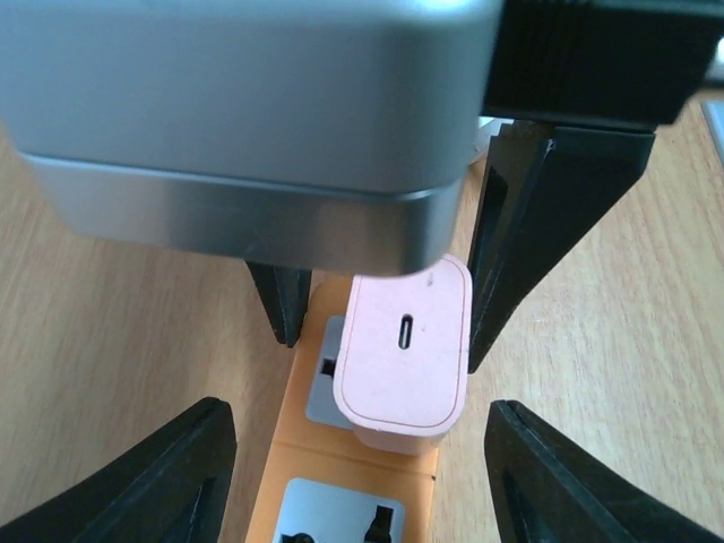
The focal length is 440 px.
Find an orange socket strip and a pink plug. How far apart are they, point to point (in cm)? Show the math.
Orange socket strip: at (312, 451), depth ≈ 12.8 cm
Pink plug: at (401, 373), depth ≈ 9.4 cm
Difference in the image plane ≈ 3.8 cm
Depth difference = 12.8 − 9.4 = 3.4 cm
Total distance = √(difference in the image plane² + depth difference²) = √(3.8² + 3.4²) = 5.1 cm
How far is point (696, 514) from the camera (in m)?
0.148
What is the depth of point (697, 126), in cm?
21.6
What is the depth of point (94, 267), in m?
0.186
